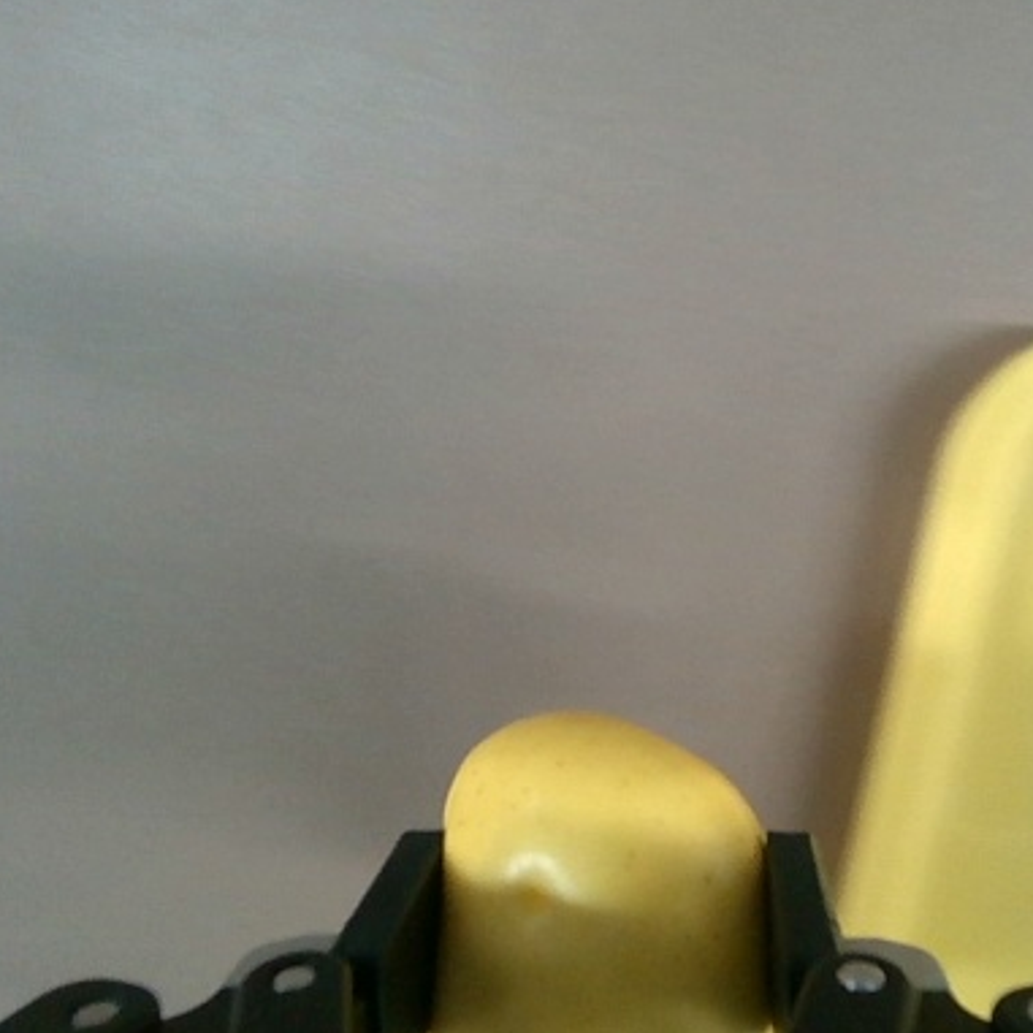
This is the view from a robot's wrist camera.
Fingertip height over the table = 129 mm.
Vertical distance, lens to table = 268 mm.
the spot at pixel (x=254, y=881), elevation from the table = 0 mm.
